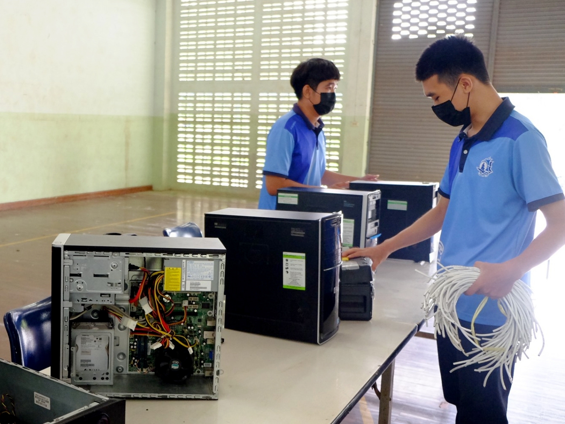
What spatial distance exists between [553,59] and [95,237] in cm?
771

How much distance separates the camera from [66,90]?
8.06 meters

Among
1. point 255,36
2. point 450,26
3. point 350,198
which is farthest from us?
point 255,36

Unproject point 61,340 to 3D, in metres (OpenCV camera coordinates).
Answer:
(-0.47, 0.28, 1.15)

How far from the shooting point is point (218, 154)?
9930 millimetres

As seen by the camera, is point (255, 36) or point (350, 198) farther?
point (255, 36)

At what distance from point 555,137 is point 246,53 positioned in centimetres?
512

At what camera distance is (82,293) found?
1.15m

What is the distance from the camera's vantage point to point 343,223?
235 centimetres

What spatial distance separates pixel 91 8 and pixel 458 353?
829 centimetres

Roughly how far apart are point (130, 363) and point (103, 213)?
21.3 ft

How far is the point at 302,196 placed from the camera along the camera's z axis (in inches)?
91.4

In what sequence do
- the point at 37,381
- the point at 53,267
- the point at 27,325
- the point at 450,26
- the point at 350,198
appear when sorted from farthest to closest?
the point at 450,26, the point at 350,198, the point at 27,325, the point at 53,267, the point at 37,381

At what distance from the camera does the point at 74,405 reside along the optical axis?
88 centimetres

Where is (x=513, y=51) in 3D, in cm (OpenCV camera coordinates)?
(319, -222, 761)

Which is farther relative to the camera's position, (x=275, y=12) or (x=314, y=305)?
(x=275, y=12)

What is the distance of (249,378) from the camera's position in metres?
1.36

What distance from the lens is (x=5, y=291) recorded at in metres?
3.99

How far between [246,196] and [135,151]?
216 centimetres

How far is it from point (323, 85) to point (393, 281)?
102 centimetres

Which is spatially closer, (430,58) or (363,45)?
(430,58)

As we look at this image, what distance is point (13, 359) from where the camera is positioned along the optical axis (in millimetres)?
1541

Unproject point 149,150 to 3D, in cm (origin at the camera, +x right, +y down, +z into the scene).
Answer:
(-249, -114, 1013)
